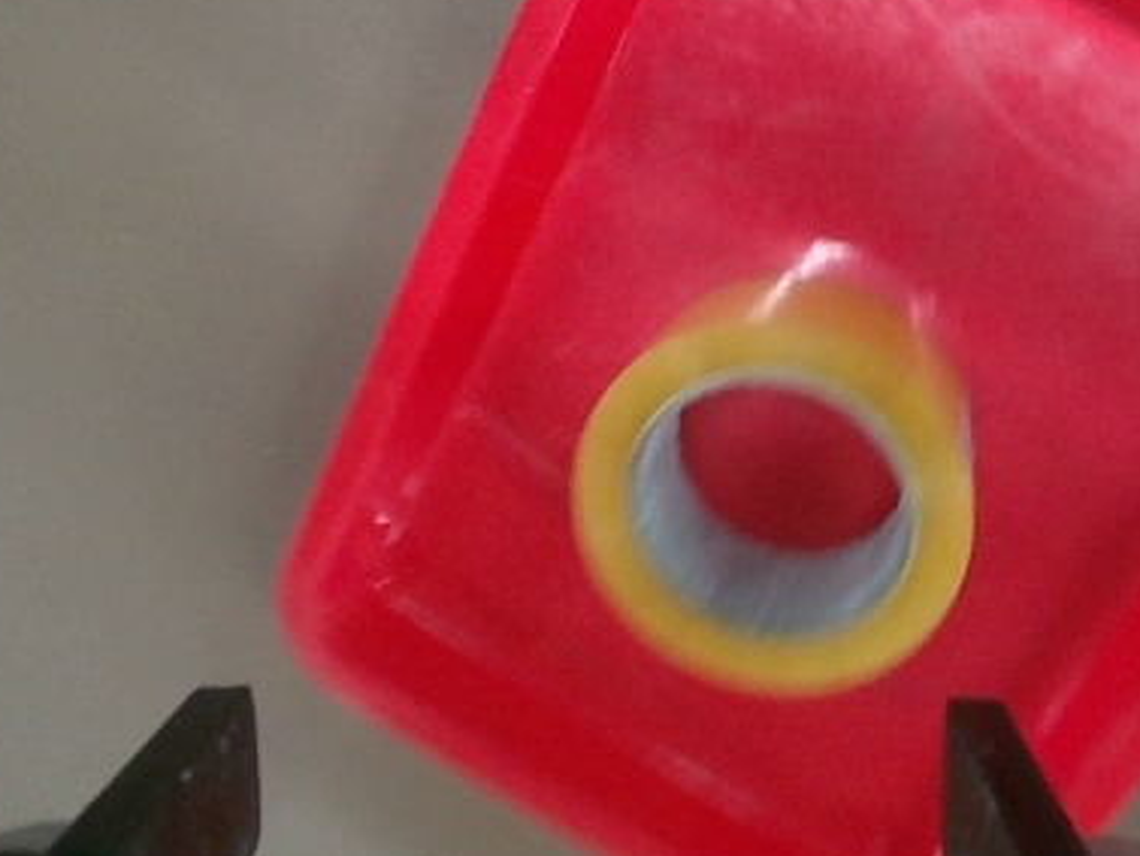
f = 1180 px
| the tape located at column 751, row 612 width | 0.11 metres. |
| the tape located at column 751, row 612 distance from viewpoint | 0.35 metres. |
